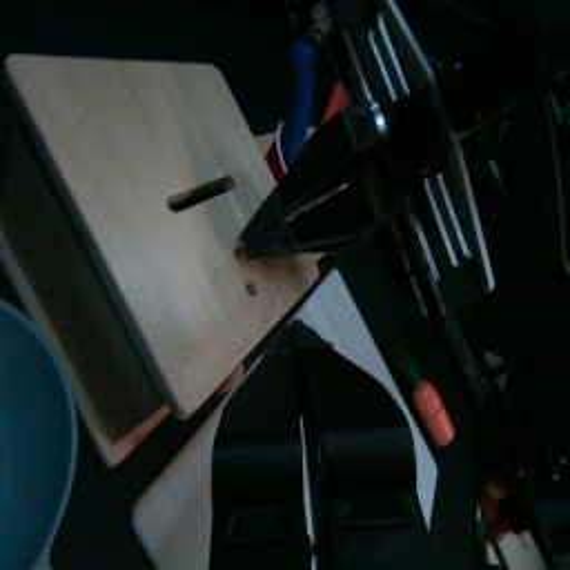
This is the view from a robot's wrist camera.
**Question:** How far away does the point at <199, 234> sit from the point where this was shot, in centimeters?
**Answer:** Along the camera's viewing axis, the point at <199, 234> is 19.2 cm out.

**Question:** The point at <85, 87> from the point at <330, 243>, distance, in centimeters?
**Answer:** The point at <85, 87> and the point at <330, 243> are 14.2 cm apart.

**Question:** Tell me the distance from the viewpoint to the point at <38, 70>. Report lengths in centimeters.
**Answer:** The point at <38, 70> lies at roughly 15.9 cm from the camera.

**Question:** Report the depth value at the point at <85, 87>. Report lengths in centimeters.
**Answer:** From the lens, the point at <85, 87> is about 17.4 cm away.

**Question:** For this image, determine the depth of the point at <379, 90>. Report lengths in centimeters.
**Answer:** The scene depth at the point at <379, 90> is 18.6 cm.

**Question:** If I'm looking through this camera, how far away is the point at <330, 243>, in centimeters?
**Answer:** The point at <330, 243> sits 20.1 cm from the camera.

